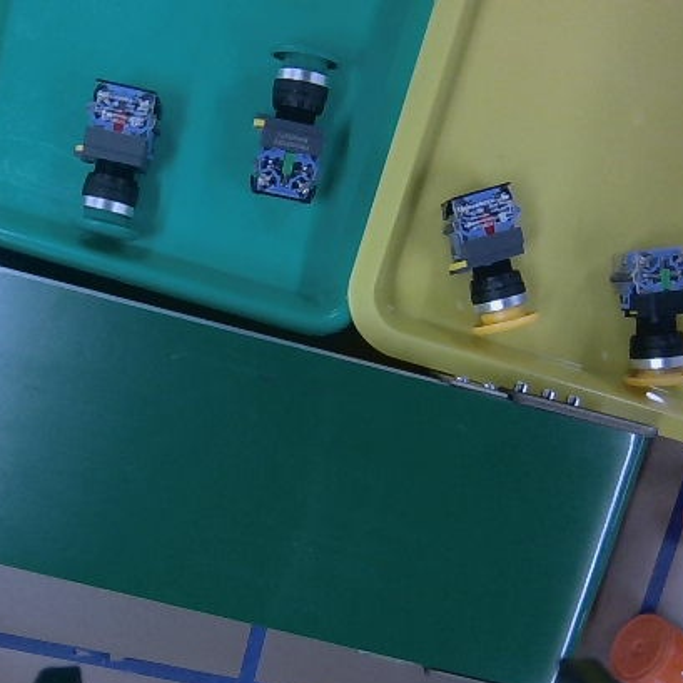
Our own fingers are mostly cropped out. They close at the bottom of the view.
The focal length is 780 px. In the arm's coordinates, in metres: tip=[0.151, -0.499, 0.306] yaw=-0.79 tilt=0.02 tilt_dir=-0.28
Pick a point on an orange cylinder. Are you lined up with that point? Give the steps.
Orange cylinder: at (657, 658)
Going straight down, the gripper lands at: (275, 466)
Error right in the picture ≈ 0.225 m
Error up in the picture ≈ -0.130 m
Picture right, in the arm's axes = (cos(yaw), sin(yaw)) = (cos(-0.79), sin(-0.79)) = (0.704, -0.710)
Picture up, in the arm's axes = (-sin(yaw), cos(yaw)) = (0.710, 0.704)
Move = error right · picture right + error up · picture up = 0.225 · (0.704, -0.710) + (-0.130) · (0.710, 0.704) = (0.066, -0.251) m
New position = tip + move = (0.151, -0.499) + (0.066, -0.251) = (0.217, -0.750) m
Distance to move = √(0.066² + (-0.251)²) = 0.260 m
Lined up (within 0.02 m)? 0.260 ≥ 0.02, so no
